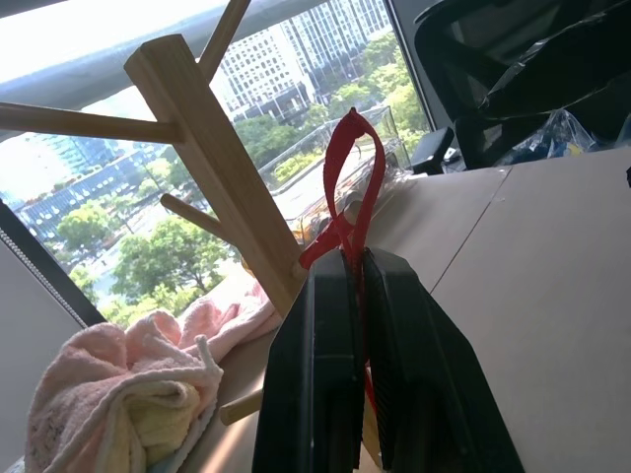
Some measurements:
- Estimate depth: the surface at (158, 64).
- 14.3 centimetres
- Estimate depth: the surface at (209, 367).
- 34.7 centimetres
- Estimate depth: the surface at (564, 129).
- 94.6 centimetres
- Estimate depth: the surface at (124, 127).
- 13.6 centimetres
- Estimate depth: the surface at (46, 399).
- 33.6 centimetres
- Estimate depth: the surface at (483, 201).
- 48.3 centimetres
